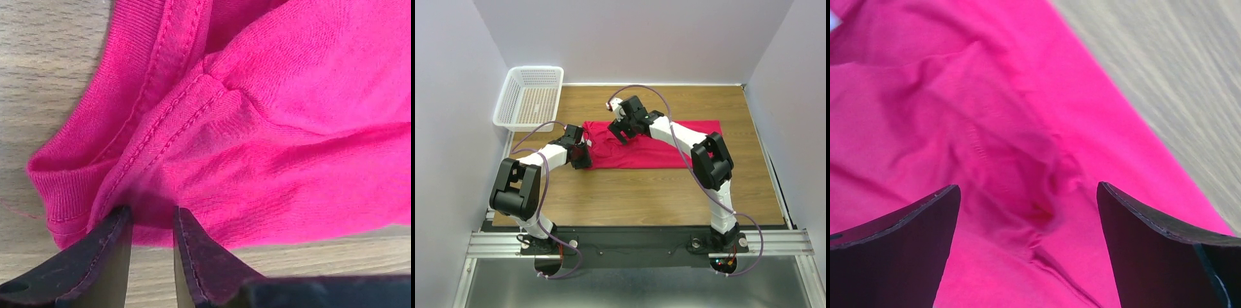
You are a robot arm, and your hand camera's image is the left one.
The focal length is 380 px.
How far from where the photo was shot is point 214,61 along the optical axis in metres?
0.122

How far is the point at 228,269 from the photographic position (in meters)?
0.084

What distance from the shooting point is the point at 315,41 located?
0.417 feet

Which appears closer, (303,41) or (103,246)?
(103,246)

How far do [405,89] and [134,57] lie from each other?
10.6cm

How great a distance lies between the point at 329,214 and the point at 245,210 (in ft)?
0.141

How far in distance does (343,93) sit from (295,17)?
3.6 cm

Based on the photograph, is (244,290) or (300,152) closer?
(244,290)

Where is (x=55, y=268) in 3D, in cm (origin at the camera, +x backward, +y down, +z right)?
(-8.1, 2.6, -3.4)

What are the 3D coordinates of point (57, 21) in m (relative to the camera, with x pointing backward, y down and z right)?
(-0.112, -0.040, -0.044)

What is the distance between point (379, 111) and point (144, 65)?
93mm

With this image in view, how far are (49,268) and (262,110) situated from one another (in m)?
0.082

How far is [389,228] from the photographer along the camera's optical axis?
215 millimetres

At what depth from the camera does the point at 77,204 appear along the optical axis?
0.425 feet

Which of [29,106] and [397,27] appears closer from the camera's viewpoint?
[29,106]

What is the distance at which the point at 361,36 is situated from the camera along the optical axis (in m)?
0.137

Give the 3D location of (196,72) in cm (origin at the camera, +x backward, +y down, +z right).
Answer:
(-12.2, -2.6, -0.3)

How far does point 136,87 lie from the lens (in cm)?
12.5

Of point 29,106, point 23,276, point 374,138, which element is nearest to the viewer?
point 23,276

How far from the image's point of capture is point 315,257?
203 millimetres

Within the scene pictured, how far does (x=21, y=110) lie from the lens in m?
0.118

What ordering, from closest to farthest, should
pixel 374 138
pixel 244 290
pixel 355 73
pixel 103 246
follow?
pixel 244 290 < pixel 103 246 < pixel 355 73 < pixel 374 138

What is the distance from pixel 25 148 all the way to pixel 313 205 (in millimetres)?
120
